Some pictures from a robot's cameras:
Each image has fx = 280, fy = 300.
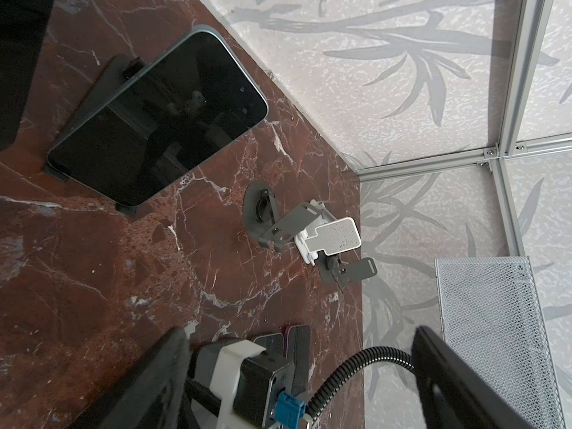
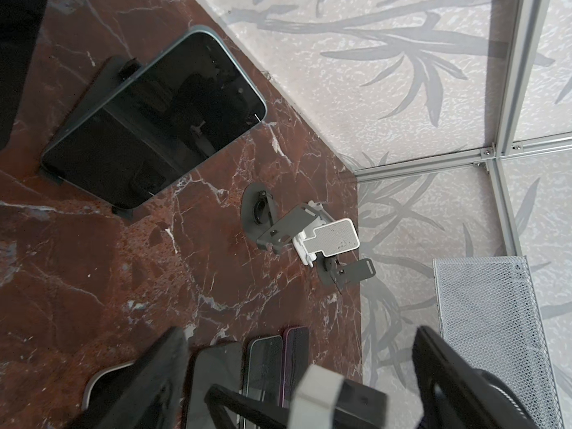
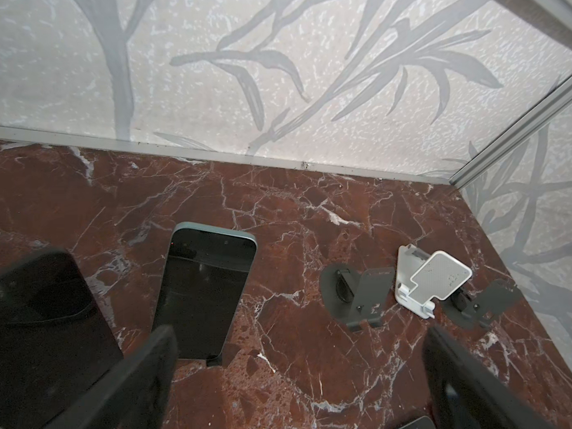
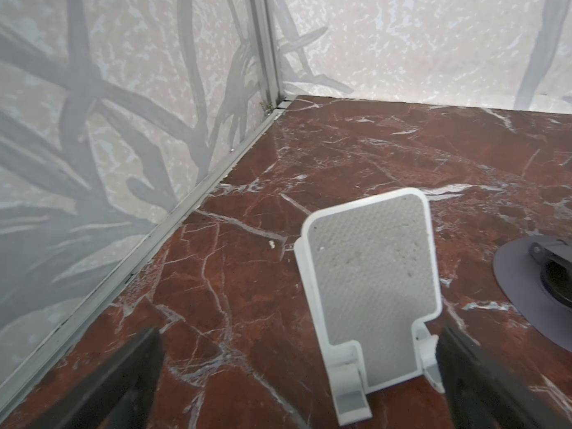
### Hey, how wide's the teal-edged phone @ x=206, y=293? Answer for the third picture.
About 6.9 cm

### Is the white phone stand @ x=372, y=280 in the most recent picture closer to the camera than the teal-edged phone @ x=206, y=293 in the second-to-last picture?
Yes

